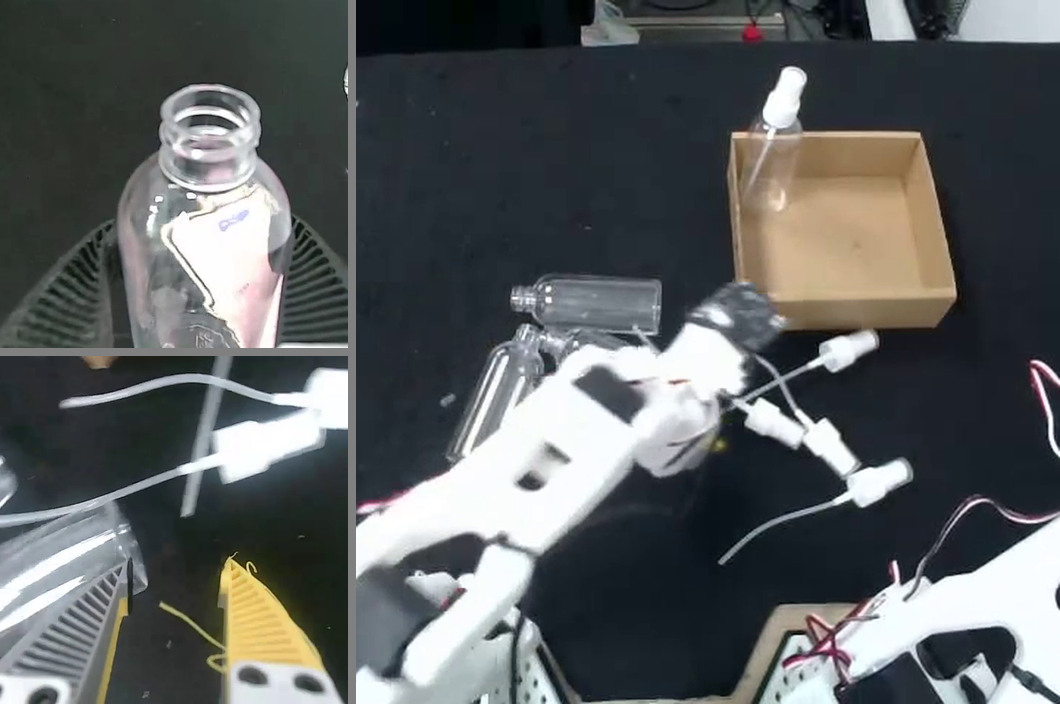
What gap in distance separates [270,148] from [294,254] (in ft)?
0.63

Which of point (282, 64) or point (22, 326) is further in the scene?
point (282, 64)

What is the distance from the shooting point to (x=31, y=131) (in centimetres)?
26.0

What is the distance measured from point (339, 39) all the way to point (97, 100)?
205 mm

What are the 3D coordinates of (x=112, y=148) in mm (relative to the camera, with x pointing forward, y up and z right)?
(269, 16, -39)

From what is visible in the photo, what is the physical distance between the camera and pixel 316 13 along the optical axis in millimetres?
335

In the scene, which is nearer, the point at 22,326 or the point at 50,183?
the point at 22,326

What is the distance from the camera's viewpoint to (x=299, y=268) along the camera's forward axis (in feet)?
0.35

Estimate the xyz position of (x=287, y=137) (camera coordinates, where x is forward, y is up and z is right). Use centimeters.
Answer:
(30.3, 2.7, 8.3)

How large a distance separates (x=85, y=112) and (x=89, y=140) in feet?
0.06

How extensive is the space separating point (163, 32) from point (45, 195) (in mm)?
137

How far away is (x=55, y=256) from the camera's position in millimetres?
247

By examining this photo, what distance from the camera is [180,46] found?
0.30 meters

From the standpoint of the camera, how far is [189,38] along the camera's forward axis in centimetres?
29.9

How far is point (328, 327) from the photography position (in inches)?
3.45

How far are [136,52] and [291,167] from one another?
135mm

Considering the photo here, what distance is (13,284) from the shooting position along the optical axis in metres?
0.24

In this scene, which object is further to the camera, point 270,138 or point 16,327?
point 270,138

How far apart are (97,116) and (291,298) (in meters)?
0.20

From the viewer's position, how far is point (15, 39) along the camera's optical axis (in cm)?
26.9

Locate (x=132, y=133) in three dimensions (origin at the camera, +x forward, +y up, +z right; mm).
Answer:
(274, 26, -27)
